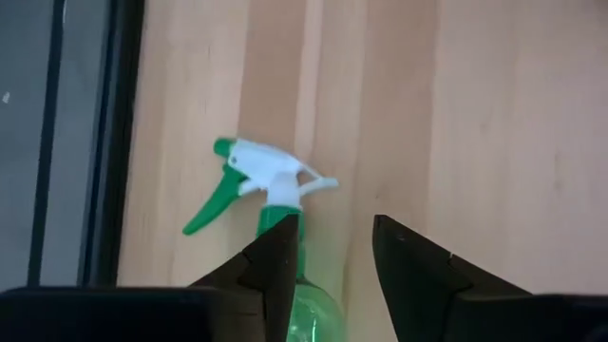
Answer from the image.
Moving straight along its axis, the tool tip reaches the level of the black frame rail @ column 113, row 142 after 6 inches.
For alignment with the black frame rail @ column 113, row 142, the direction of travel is left.
